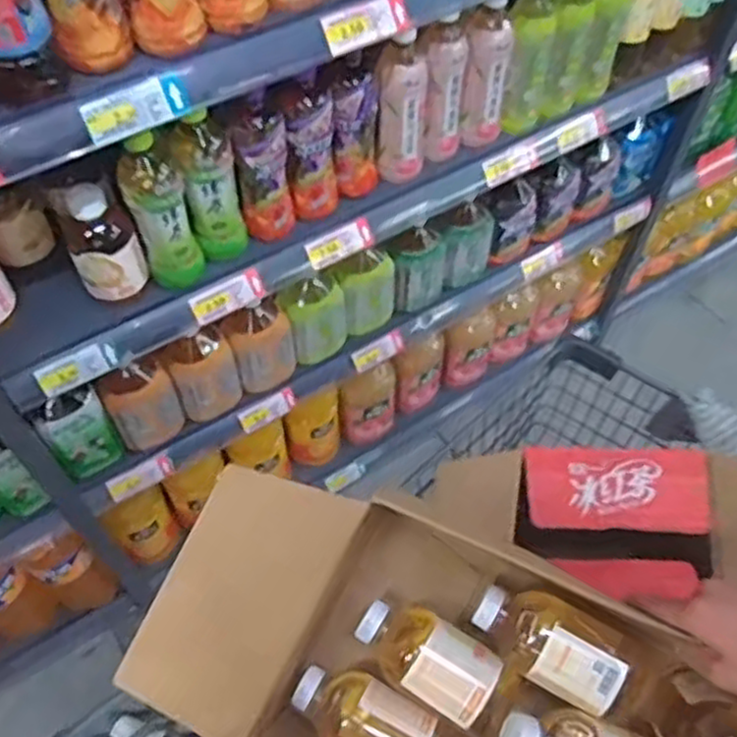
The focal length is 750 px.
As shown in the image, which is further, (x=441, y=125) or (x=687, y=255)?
(x=687, y=255)

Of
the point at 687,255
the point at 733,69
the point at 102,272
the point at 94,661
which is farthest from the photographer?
the point at 687,255

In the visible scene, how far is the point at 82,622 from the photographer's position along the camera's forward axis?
1.474 meters

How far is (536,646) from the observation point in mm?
667

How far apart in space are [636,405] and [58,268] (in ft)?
2.541

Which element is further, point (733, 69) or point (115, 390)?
point (733, 69)

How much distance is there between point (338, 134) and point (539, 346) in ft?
2.805

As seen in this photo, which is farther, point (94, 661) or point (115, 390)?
point (94, 661)

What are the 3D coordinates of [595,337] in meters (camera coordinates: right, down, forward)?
(0.517, -0.071, 1.700)

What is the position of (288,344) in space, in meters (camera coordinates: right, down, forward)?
(-0.120, -0.036, 1.114)

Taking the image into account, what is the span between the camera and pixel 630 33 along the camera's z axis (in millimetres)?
1053

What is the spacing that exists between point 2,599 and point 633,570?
0.957 meters

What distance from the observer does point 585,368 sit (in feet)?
3.321

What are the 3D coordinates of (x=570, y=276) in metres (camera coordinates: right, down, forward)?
(0.417, -0.190, 1.539)

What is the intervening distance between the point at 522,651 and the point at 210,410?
622 mm

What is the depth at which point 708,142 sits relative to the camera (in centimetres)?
145.9

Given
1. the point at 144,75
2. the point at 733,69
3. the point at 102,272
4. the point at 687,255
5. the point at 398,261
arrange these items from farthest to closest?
the point at 687,255, the point at 733,69, the point at 398,261, the point at 102,272, the point at 144,75

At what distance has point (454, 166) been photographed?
105.0cm

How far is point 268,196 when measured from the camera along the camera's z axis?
2.982 ft

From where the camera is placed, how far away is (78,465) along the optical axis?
1056 mm

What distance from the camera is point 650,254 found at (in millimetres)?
1697

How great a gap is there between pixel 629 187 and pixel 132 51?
38.83 inches

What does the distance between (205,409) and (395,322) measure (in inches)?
13.58
